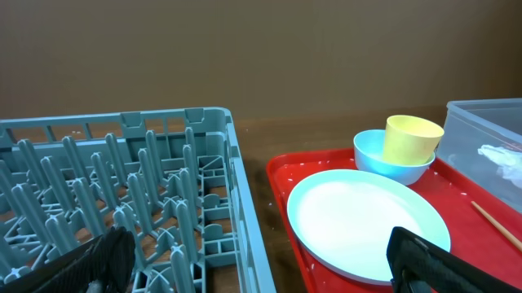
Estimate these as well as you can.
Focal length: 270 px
Identify which of the plate at pixel <348, 204> and the yellow cup is closer to the gripper's fingertips.
A) the plate
B) the yellow cup
A

which way do i move the gripper sideways to line up with the red tray at pixel <481, 247>?
A) left
B) right
B

Would a 0.1 m advance of the gripper push its fingertips past the spot where they're even with the red tray at pixel <481, 247>?
A) Yes
B) No
B

I need the image direction: is the red tray at pixel <481, 247> up or down from the yellow cup in this shot?
A) up
B) down
B

